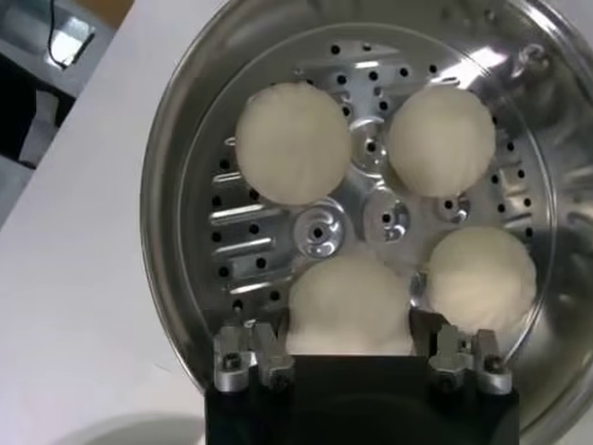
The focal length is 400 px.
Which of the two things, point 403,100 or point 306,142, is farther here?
point 403,100

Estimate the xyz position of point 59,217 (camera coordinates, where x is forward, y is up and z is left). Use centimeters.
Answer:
(39.3, 0.5, 22.3)

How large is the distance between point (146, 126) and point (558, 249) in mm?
385

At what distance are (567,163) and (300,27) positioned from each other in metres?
0.213

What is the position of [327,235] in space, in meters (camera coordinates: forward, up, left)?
(0.272, -0.009, -0.022)

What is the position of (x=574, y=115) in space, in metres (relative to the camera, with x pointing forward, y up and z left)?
(0.251, 0.072, -0.188)

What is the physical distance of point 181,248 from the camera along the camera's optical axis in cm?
23.8

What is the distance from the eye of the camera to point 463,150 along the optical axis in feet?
0.806

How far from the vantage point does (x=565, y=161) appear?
0.270m

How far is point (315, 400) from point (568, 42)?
0.252 m

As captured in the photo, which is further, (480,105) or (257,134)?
(480,105)

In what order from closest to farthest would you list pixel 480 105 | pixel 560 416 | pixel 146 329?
pixel 560 416, pixel 480 105, pixel 146 329

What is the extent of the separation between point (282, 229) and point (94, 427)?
0.281 m

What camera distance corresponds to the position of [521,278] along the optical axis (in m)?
0.238

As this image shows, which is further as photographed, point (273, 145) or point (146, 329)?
point (146, 329)

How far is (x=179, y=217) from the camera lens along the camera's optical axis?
239mm

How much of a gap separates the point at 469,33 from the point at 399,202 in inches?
5.05

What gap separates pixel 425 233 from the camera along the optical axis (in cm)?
28.0

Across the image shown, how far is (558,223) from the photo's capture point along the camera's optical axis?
0.915 ft

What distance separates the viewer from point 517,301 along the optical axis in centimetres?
23.7

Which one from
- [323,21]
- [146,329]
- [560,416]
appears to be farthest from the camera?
[146,329]

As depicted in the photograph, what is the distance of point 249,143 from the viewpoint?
233 mm

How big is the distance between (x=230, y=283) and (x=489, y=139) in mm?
194
